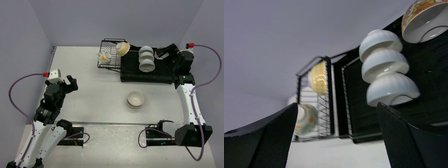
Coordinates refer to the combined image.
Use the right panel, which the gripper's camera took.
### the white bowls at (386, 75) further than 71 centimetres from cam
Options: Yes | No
No

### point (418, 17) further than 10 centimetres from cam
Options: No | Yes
Yes

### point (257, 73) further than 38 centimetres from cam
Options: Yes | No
Yes

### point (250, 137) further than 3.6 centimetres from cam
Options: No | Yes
Yes

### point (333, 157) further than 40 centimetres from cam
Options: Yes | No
Yes

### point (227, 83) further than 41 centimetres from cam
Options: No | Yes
Yes

